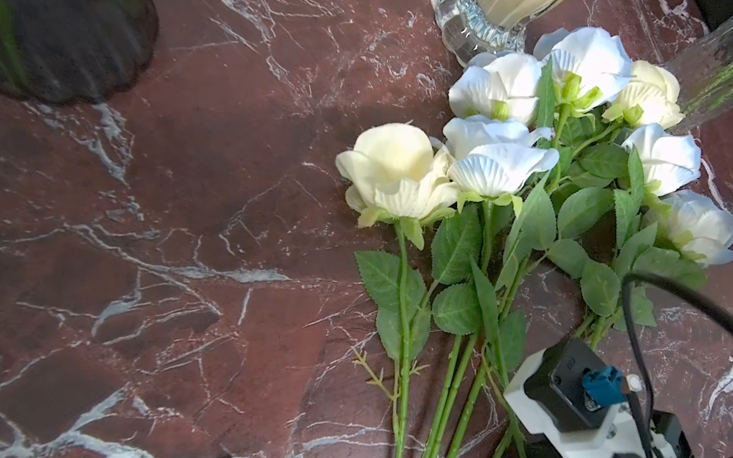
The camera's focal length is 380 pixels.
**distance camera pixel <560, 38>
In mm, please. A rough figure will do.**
Looks like 317 mm.

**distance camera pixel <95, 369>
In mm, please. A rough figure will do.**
Looks like 226 mm.

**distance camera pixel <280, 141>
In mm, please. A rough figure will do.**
Looks like 283 mm.

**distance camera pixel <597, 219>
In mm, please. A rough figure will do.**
Looks like 313 mm.

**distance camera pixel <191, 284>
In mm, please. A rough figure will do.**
Looks like 247 mm.

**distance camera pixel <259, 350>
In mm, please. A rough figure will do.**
Looks like 246 mm.

